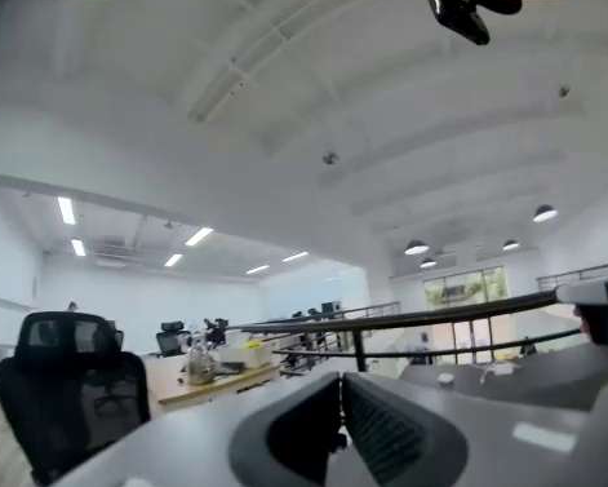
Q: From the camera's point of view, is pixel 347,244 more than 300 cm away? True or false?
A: true
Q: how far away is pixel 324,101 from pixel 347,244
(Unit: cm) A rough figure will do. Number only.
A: 322
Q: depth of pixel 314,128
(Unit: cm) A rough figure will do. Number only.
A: 288
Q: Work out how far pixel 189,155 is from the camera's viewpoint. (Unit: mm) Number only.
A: 2124
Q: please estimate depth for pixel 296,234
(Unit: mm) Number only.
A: 3364
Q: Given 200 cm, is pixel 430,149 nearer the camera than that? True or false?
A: false
